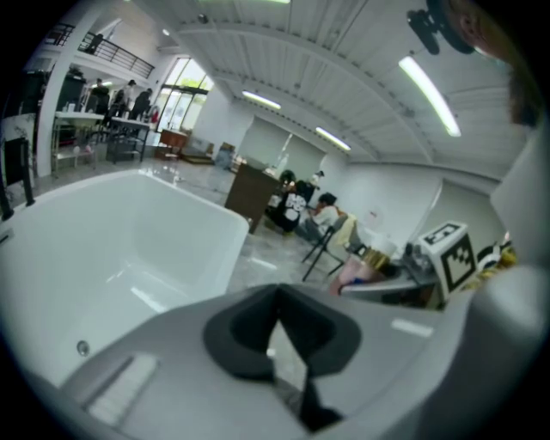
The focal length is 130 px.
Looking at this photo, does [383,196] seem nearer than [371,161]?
Yes

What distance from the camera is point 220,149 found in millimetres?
4406

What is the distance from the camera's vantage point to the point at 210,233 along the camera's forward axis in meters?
0.58

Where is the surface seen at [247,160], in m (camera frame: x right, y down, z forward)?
(-0.300, -0.633, 1.251)

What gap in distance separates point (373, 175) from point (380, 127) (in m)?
1.67

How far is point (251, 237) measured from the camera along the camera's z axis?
1555 mm

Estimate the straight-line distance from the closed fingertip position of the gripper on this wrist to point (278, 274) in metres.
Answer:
1.20

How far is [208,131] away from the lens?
445.1cm

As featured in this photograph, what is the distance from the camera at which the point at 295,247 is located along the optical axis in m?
1.85

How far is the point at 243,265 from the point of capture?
43.69 inches

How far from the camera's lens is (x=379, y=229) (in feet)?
8.64

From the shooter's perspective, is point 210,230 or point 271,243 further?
point 271,243

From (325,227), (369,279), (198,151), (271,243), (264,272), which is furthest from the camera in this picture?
(198,151)

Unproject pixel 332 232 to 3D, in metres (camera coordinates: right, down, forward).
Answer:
(0.542, 0.110, 1.210)

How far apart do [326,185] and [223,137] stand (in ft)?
15.82

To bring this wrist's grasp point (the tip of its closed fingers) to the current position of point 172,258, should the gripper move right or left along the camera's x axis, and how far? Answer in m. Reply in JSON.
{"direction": "left", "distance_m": 0.556}

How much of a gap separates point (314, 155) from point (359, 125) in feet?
7.94

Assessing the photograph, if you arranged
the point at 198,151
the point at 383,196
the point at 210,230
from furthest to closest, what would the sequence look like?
the point at 198,151
the point at 383,196
the point at 210,230

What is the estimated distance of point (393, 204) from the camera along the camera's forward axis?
8.161 feet

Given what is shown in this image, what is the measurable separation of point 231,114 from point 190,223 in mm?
5911

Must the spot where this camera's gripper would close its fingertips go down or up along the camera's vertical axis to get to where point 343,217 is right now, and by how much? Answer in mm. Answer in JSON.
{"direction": "up", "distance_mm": 93}

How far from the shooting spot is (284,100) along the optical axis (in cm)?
288.8

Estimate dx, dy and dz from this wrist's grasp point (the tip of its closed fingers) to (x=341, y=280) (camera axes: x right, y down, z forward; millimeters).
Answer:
(85, 33, 56)

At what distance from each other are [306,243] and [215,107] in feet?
20.63

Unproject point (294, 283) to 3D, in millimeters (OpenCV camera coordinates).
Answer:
(171, 608, 1191)

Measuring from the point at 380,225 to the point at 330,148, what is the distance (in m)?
3.77

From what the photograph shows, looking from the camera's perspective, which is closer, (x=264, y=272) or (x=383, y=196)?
(x=264, y=272)
